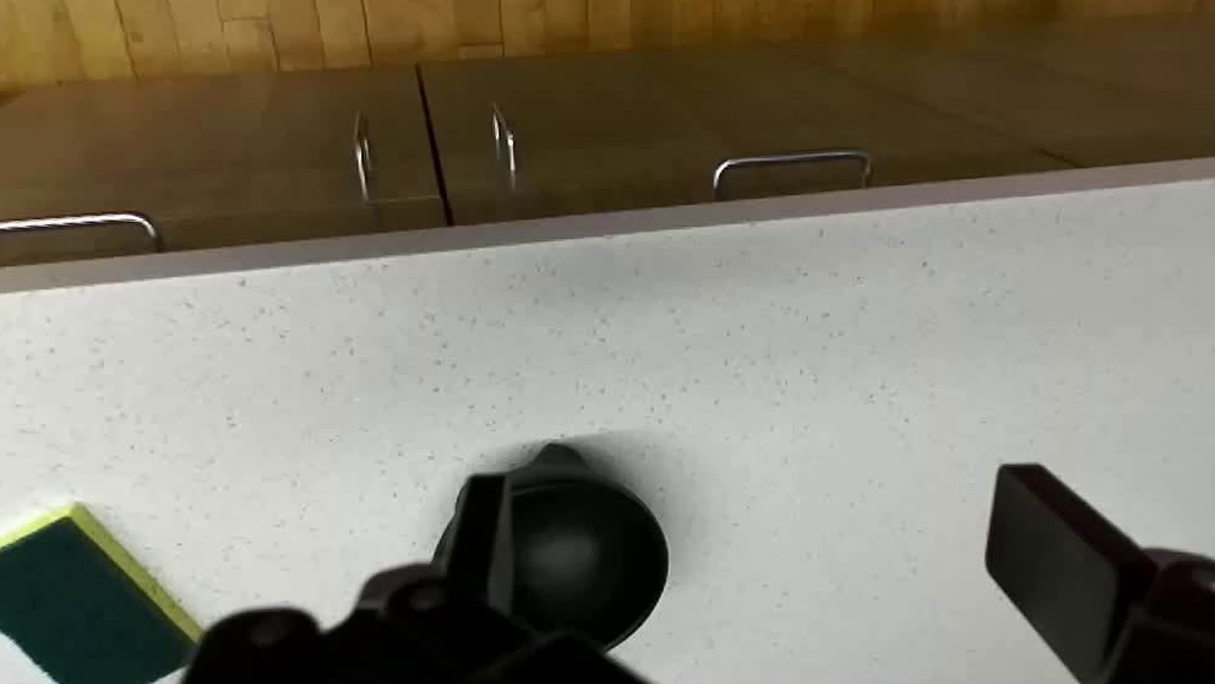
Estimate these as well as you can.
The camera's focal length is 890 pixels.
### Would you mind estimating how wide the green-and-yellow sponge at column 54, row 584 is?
around 7.4 cm

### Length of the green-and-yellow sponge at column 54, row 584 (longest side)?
around 10.8 cm

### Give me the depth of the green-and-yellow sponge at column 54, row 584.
around 45.7 cm

